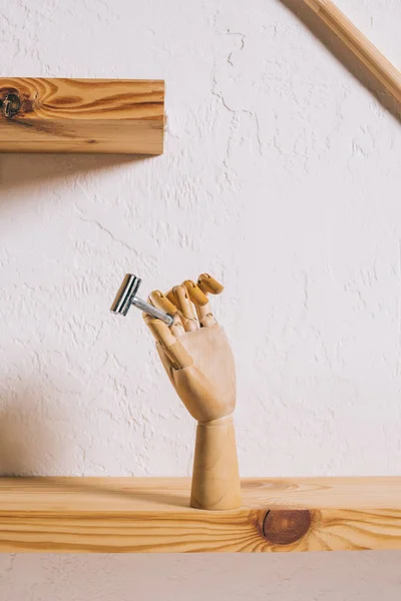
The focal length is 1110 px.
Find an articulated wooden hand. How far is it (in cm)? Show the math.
Location: (202, 386)
Opposite edges: (183, 283), (224, 508)
Span in the image = sqrt((224 - 183)^2 + (508 - 283)^2) = 229 px
Physical span: about 23.1 cm
Distance from the camera = focal length * physical span / span in the image = 1110 * 23.1 / 229 = 112.0 cm
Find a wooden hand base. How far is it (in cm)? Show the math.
Location: (216, 467)
Opposite edges: (215, 509), (217, 420)
Span in the image = sqrt((217 - 215)^2 + (509 - 420)^2) = 89 px
Physical span: about 9.0 cm
Distance from the camera = focal length * physical span / span in the image = 1110 * 9.0 / 89 = 112.2 cm
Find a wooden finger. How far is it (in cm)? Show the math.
Location: (168, 344)
Opposite edges: (145, 314), (187, 367)
Span in the image = sqrt((187 - 145)^2 + (367 - 314)^2) = 68 px
Physical span: about 6.7 cm
Distance from the camera = focal length * physical span / span in the image = 1110 * 6.7 / 68 = 109.4 cm
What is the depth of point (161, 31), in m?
1.32
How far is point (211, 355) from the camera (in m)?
1.14
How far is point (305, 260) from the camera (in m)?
1.31
